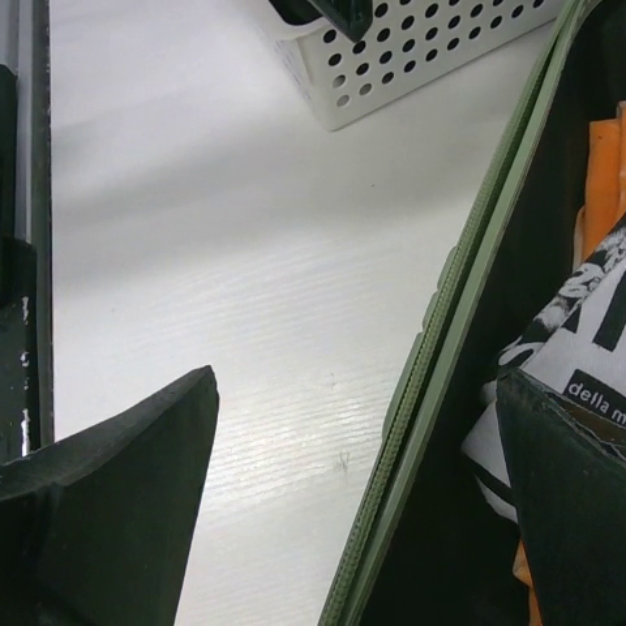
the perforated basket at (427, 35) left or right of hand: Right.
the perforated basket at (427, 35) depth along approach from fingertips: 24cm.
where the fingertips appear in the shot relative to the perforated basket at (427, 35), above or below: Below.
